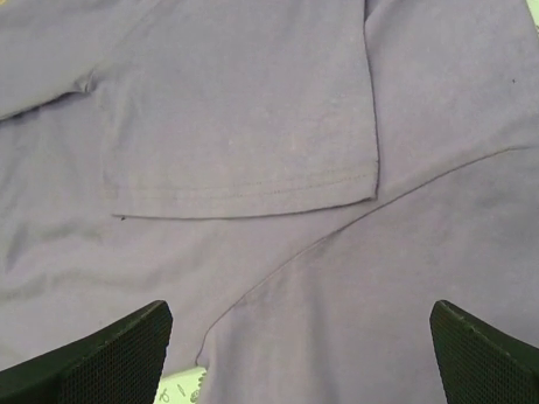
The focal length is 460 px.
Where would you grab the sleeve at (x=27, y=51), its left or right side, to pull it in toward the middle of the image? Answer: Right
Would moving the gripper left in the camera's view bring it closer to the sleeve at (x=27, y=51)? Answer: Yes
